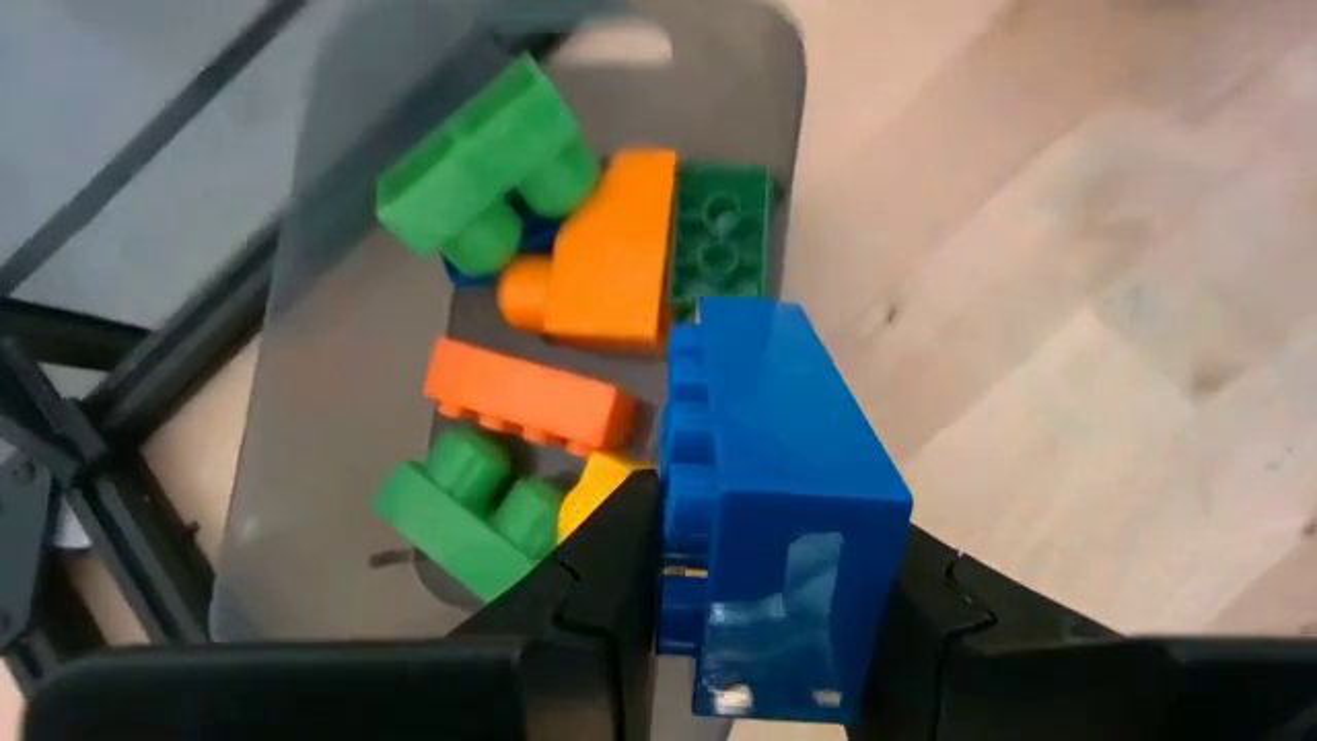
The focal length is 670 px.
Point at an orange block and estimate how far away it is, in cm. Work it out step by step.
Pixel: (523, 398)
Endpoints: (429, 373), (631, 429)
Size in pixels = √((631 − 429)² + (429 − 373)²) = 210 px
Physical size ≈ 6.9 cm
Distance from the camera = focal length × physical size ÷ size in pixels = 670 × 6.9 ÷ 210 = 22.0 cm
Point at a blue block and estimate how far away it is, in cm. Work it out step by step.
Pixel: (789, 505)
Endpoints: (664, 509), (909, 511)
Size in pixels = √((909 − 664)² + (511 − 509)²) = 245 px
Physical size ≈ 2.6 cm
Distance from the camera = focal length × physical size ÷ size in pixels = 670 × 2.6 ÷ 245 = 7.1 cm
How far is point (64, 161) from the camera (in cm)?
137.1
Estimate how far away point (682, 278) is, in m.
0.223
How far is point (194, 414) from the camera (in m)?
0.276
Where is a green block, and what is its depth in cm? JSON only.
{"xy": [725, 192], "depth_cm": 22.6}
